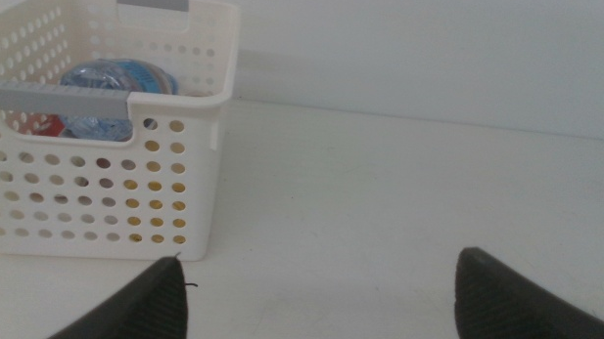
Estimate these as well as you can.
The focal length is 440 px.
I'd like the distance from the camera to the spot at 447,142. Report lengths in centimeters. A rough figure will do.
around 59 cm
From the camera's point of view, which is nearer: the spot at 198,293 or the spot at 220,222?
the spot at 198,293
distance from camera to the spot at 277,125 in centimeters? A rough figure will do.
around 57 cm
How far is the spot at 220,235 from the spot at 447,142 in centimeters? A rough figure will do.
around 35 cm
Give the depth of the spot at 21,313 relative to the camera. Report lengths in centimeters. A rough figure will do.
around 29 cm
